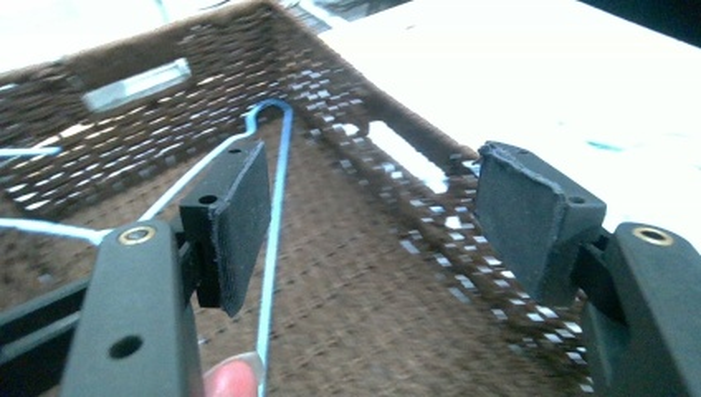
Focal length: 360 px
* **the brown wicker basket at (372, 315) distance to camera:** 0.258m.
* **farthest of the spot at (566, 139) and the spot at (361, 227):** The spot at (566, 139).
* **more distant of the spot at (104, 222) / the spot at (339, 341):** The spot at (104, 222).
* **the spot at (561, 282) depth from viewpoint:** 0.085m.
